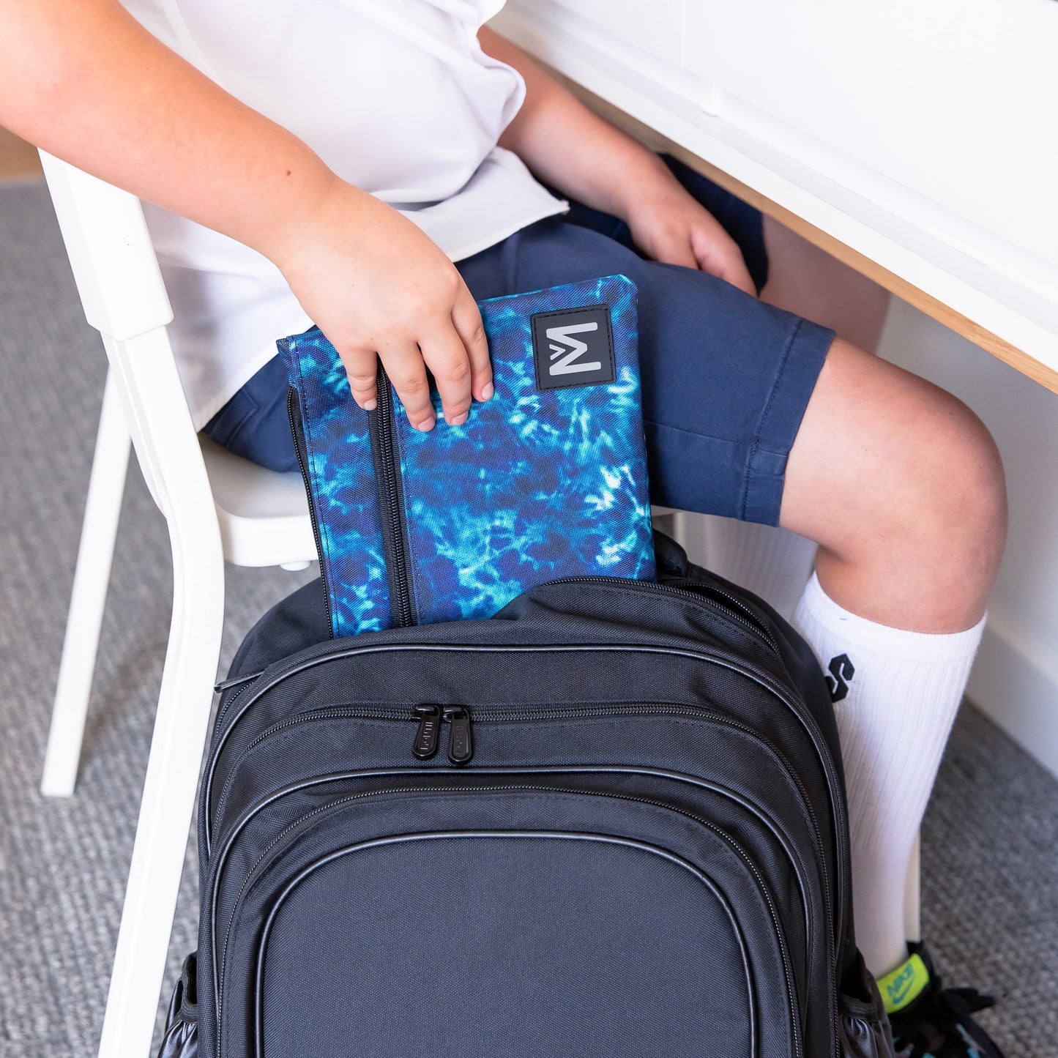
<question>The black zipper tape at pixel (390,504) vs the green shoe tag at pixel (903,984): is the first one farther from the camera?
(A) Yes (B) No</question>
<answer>(B) No</answer>
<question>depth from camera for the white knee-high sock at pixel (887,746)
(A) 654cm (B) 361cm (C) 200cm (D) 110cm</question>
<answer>(D) 110cm</answer>
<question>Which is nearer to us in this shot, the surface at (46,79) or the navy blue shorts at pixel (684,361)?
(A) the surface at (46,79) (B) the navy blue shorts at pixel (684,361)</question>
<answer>(A) the surface at (46,79)</answer>
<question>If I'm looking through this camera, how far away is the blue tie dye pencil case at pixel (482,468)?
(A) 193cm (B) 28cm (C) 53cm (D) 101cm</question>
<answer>(D) 101cm</answer>
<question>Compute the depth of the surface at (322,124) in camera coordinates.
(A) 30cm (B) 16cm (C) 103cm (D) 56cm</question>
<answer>(C) 103cm</answer>
